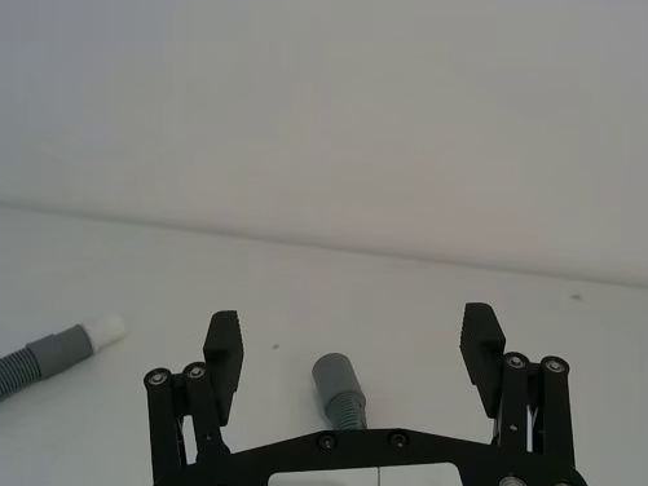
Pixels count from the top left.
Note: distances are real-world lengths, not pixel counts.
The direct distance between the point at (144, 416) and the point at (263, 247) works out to 21.0 centimeters.
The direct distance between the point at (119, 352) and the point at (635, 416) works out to 35.9 centimeters.
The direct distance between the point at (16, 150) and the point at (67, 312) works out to 20.4 centimeters.
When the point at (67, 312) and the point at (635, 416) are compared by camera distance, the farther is the point at (67, 312).
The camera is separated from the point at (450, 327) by 40.0 centimeters.
